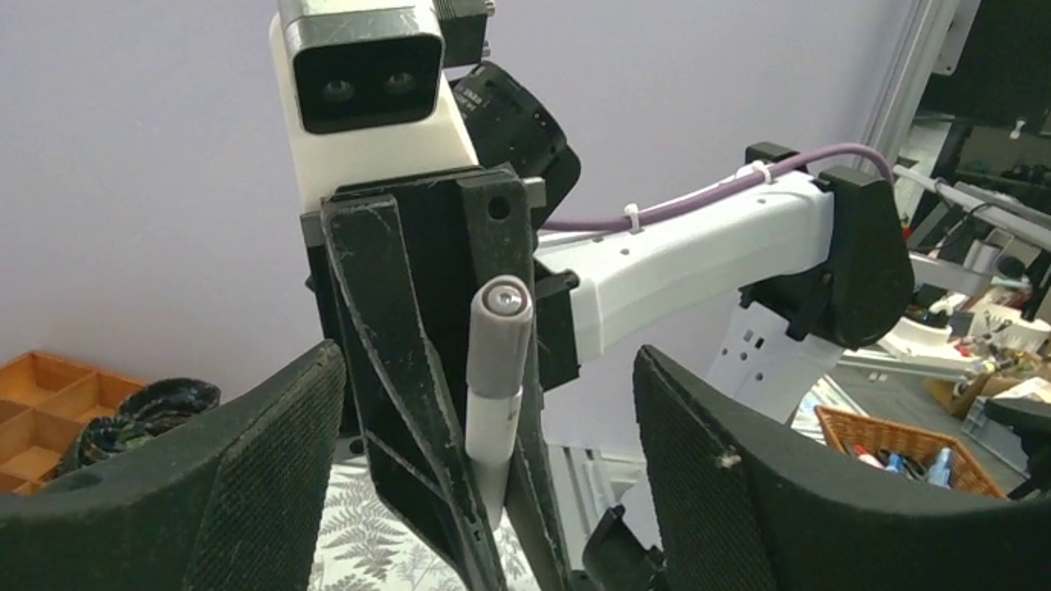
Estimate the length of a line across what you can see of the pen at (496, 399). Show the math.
Real size ~ 1.3 cm
Edge pixels: (467, 398), (519, 401)
Size in the image = sqrt((519 - 467)**2 + (401 - 398)**2) = 52 px
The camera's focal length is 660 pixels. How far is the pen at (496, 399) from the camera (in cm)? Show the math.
Distance from the camera = focal length * real size / size in the image = 660 * 1.3 / 52 = 16.5 cm
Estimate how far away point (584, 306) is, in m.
0.333
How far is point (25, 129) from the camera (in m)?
0.672
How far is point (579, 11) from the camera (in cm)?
66.4
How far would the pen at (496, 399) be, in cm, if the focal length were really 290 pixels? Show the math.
Distance from the camera = focal length * real size / size in the image = 290 * 1.3 / 52 = 7.2 cm
